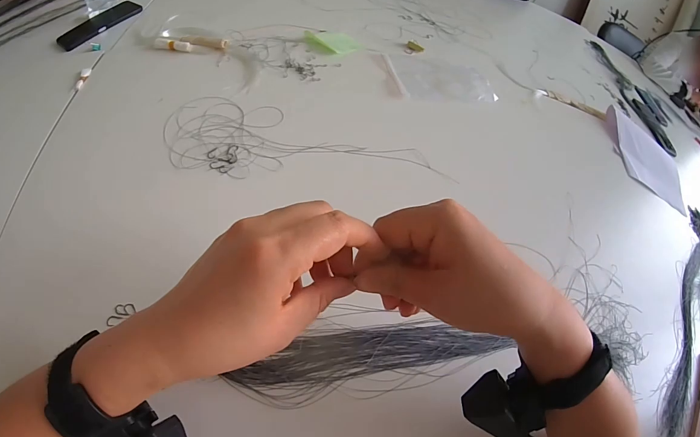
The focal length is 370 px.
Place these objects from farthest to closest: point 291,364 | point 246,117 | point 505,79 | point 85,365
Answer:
point 505,79
point 246,117
point 291,364
point 85,365

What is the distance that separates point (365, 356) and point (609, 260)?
0.349m

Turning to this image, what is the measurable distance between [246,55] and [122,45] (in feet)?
0.735

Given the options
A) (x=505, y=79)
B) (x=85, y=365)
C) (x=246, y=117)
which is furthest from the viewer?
(x=505, y=79)

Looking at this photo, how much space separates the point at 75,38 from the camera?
47.1cm

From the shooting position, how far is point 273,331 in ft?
0.550

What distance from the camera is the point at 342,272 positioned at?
0.211 metres

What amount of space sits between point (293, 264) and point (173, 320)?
0.063 meters

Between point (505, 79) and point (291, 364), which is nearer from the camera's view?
point (291, 364)

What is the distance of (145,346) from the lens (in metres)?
0.148

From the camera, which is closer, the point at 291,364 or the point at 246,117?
the point at 291,364

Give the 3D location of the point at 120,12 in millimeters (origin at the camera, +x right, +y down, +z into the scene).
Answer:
(-409, -423, 532)

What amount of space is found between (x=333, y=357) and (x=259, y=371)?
58mm

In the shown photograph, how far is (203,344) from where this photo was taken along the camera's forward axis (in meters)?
0.150

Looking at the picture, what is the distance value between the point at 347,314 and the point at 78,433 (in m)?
0.219

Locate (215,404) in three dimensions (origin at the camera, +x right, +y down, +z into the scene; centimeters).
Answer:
(-9.7, 13.9, 23.8)

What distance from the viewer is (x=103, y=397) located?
14.2cm

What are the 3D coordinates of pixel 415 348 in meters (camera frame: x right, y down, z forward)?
(0.057, 0.104, 0.288)

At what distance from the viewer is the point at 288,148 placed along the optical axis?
0.375m

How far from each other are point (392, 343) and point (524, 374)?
11.4cm

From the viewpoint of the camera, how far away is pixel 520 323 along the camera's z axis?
175 mm

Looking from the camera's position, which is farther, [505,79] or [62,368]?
[505,79]

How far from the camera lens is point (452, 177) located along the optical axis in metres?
0.391
